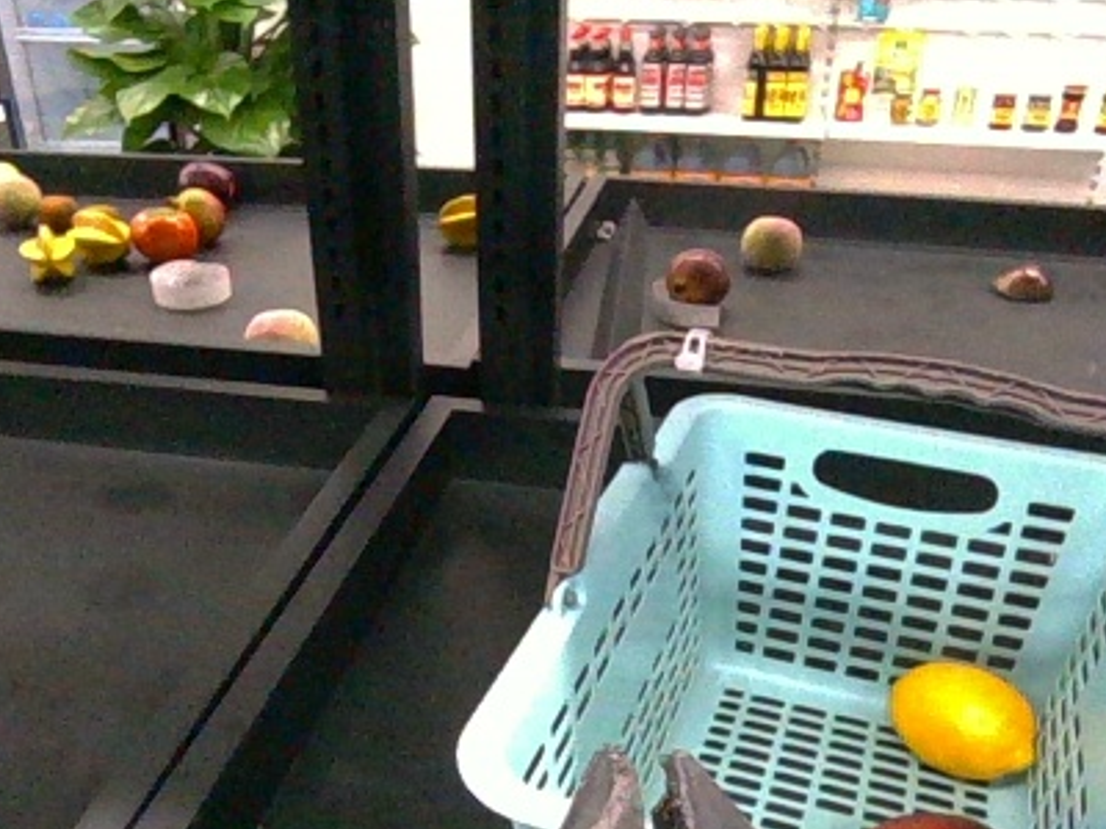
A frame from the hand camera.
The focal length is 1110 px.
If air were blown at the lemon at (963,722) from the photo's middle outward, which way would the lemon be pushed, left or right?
right
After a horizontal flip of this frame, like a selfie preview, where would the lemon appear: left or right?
left
